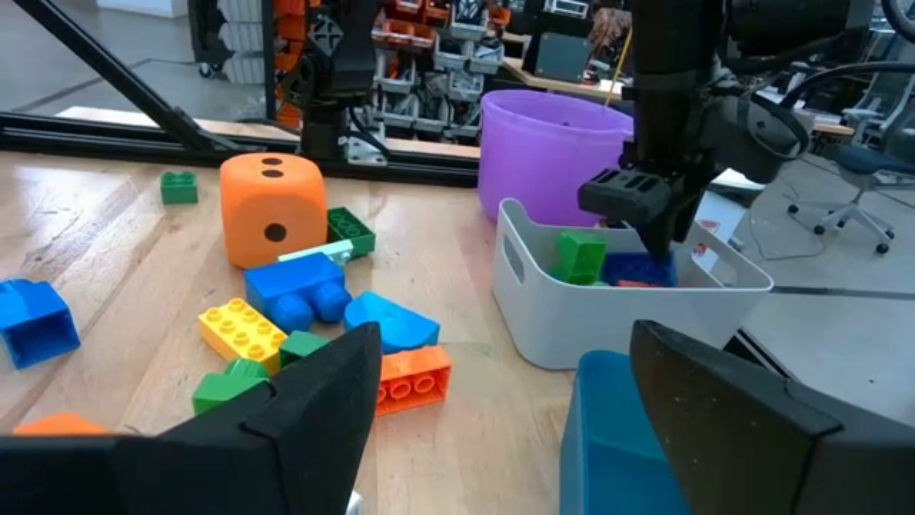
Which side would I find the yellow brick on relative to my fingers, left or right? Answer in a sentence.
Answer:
The lateral correction needed for the yellow brick is to the left.
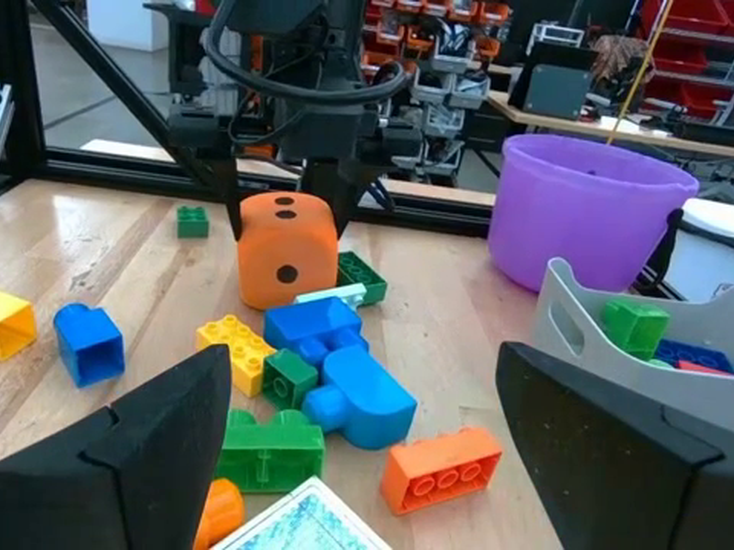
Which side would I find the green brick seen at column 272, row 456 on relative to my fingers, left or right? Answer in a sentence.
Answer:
The lateral correction needed for the green brick seen at column 272, row 456 is to the left.
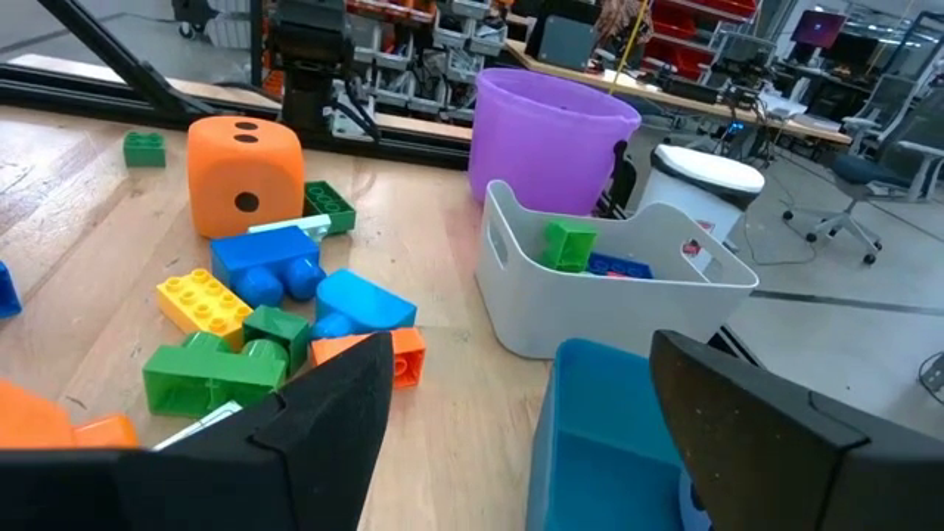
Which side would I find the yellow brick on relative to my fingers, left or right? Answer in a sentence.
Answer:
The lateral correction needed for the yellow brick is to the left.
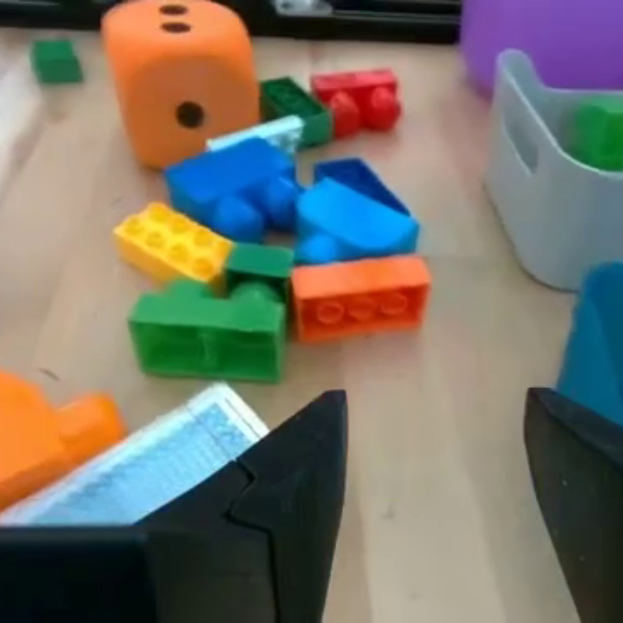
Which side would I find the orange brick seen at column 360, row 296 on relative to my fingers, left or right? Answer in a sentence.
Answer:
The lateral correction needed for the orange brick seen at column 360, row 296 is to the left.
